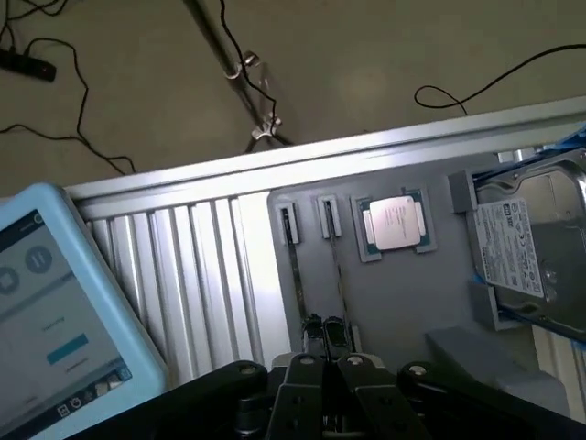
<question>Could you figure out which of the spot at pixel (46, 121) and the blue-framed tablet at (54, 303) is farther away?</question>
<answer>spot at pixel (46, 121)</answer>
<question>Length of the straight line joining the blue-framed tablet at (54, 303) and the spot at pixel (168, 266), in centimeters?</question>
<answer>9.6</answer>
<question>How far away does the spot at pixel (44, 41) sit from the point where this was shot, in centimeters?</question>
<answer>128.7</answer>
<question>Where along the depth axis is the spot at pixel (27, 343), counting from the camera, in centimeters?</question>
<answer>30.2</answer>
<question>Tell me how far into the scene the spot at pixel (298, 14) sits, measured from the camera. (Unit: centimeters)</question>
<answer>121.6</answer>
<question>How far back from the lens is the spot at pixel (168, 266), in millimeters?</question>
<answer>332</answer>
